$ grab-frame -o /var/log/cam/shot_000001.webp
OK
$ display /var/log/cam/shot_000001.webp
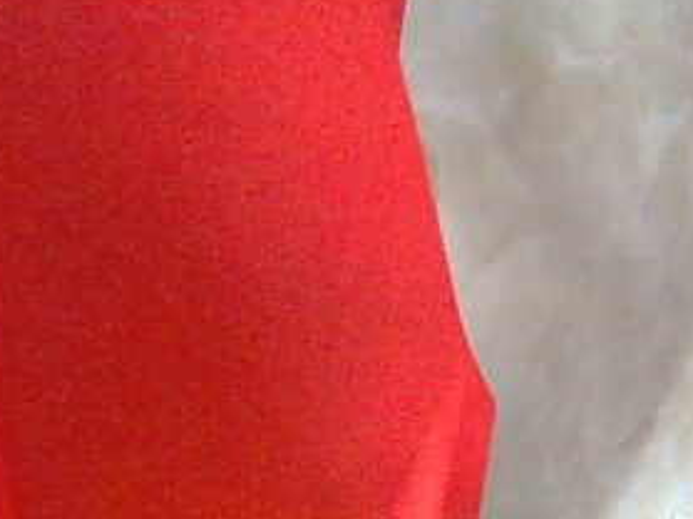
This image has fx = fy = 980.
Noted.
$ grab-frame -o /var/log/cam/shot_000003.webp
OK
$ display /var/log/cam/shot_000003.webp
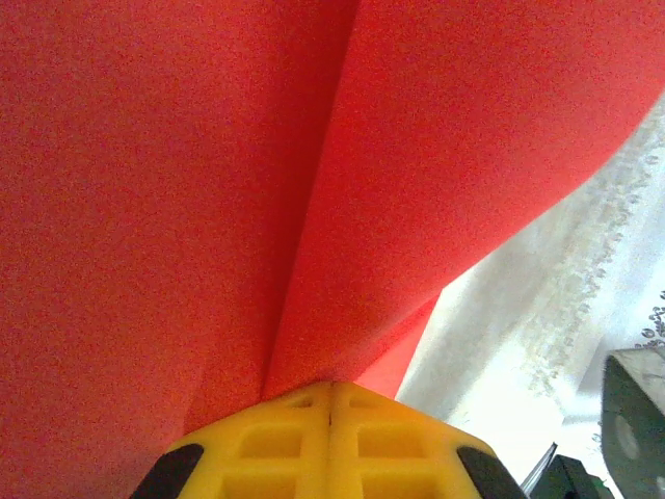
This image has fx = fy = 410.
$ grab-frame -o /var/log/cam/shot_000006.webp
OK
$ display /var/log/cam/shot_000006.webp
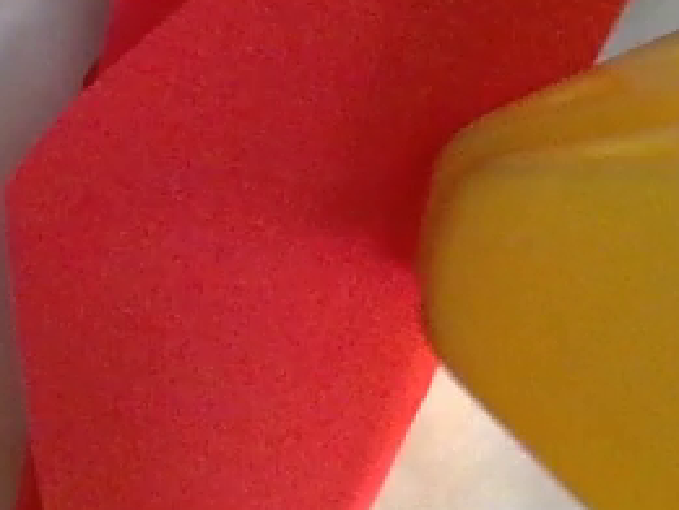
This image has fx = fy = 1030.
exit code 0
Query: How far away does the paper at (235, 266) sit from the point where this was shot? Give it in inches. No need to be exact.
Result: Around 3 inches
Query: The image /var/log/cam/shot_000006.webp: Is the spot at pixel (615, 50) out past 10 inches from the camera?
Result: No
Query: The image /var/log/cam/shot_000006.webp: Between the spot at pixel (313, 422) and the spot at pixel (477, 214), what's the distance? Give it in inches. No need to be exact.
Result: Around 1 inch
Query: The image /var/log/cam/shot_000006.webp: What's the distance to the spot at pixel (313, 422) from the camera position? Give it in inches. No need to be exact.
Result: Around 4 inches
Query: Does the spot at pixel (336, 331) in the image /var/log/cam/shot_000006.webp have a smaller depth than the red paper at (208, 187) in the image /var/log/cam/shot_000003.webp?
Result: No
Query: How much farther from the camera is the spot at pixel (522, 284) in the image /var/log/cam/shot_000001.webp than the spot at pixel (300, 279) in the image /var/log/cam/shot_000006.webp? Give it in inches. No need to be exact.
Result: 3 inches
